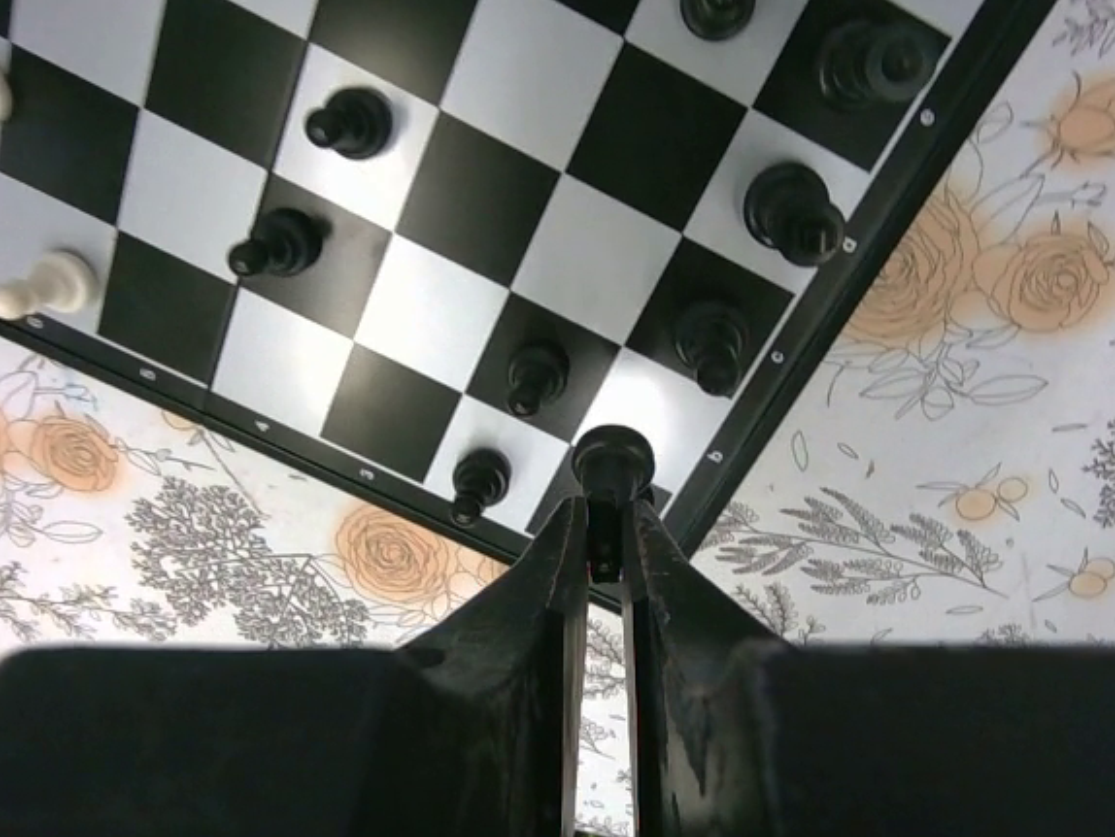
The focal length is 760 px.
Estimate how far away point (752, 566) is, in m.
0.239
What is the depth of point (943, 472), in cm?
22.2
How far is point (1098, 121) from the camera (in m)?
0.182
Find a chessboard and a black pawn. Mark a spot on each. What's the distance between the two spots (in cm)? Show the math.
Chessboard: at (591, 193), depth ≈ 18.0 cm
Black pawn: at (354, 125), depth ≈ 16.7 cm
Difference in the image plane ≈ 5.3 cm
Depth difference = 18.0 - 16.7 = 1.3 cm
Straight-line distance = sqrt(difference in the image plane^2 + depth difference^2) = sqrt(5.3^2 + 1.3^2) = 5.5 cm
